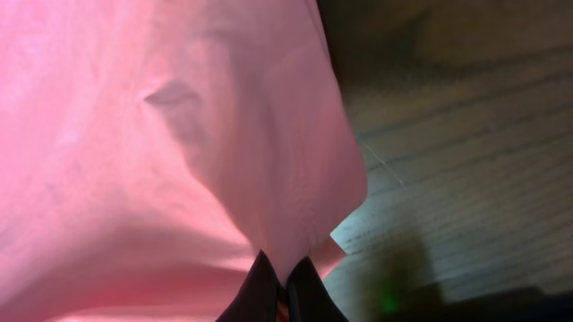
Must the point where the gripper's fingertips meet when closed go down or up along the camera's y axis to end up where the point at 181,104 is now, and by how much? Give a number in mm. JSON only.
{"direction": "up", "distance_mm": 68}

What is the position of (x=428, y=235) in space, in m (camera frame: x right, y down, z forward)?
(0.094, 0.050, 0.189)

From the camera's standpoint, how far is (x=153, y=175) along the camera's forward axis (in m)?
0.183

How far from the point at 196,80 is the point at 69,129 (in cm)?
9.6

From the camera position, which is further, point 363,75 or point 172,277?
point 172,277

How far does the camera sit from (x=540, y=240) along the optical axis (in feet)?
0.579

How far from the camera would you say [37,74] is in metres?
0.184

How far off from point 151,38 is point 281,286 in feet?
0.522

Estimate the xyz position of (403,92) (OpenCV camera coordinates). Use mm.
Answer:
(70, -39, 168)

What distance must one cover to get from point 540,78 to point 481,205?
77 millimetres

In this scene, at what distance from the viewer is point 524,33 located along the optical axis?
15.0cm

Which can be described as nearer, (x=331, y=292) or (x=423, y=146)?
(x=423, y=146)

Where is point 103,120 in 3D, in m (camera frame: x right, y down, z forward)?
(-0.115, -0.025, 0.184)

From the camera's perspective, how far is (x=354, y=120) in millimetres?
178

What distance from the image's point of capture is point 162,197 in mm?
186

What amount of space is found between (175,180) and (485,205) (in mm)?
191

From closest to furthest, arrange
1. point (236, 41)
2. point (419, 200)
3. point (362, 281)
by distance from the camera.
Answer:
point (236, 41), point (419, 200), point (362, 281)

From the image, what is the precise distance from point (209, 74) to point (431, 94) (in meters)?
0.129

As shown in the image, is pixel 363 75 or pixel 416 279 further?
pixel 416 279

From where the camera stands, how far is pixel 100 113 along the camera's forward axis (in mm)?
184

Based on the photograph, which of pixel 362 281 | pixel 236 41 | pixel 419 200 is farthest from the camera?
pixel 362 281

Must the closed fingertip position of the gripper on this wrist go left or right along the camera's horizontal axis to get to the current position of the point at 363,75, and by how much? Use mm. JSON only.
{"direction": "right", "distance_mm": 47}

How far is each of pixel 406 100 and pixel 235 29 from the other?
0.107 m

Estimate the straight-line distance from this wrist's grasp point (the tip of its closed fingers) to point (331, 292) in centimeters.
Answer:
13.9

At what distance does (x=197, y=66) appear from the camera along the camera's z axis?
0.169 metres

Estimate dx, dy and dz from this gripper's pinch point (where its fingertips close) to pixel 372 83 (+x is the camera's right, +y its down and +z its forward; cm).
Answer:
(5.2, -8.0, 7.5)

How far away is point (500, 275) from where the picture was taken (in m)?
0.187
